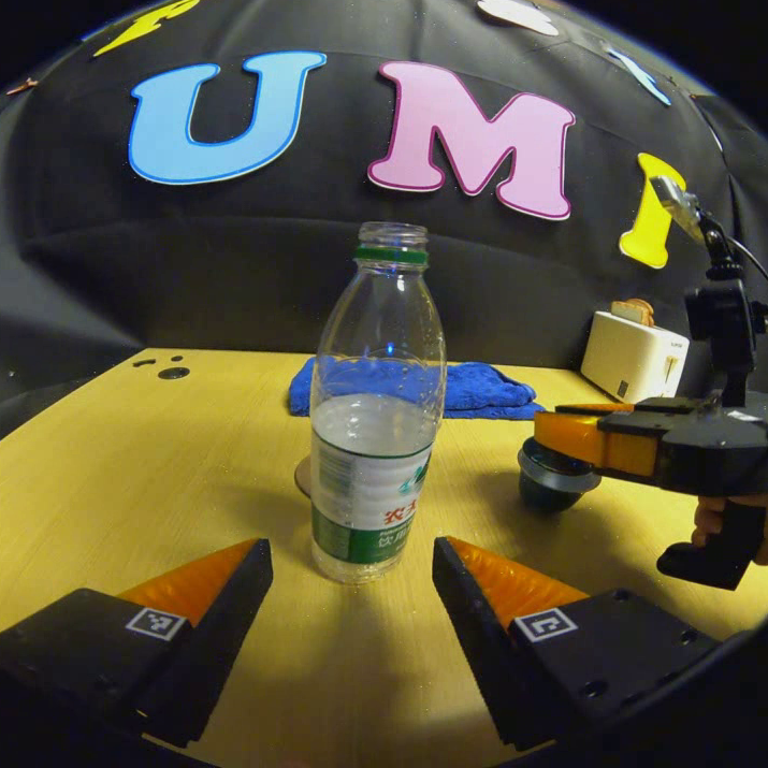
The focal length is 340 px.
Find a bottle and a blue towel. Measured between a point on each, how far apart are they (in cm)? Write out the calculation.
Bottle: pixel (380, 352), depth ≈ 12.8 cm
Blue towel: pixel (486, 395), depth ≈ 41.7 cm
Difference in the image plane ≈ 17.0 cm
Depth difference = 41.7 - 12.8 = 28.9 cm
Total distance = sqrt(difference in the image plane^2 + depth difference^2) = sqrt(17.0^2 + 28.9^2) = 33.5 cm
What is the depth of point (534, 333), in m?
0.580
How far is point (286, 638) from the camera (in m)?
0.144
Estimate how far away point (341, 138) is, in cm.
38.1
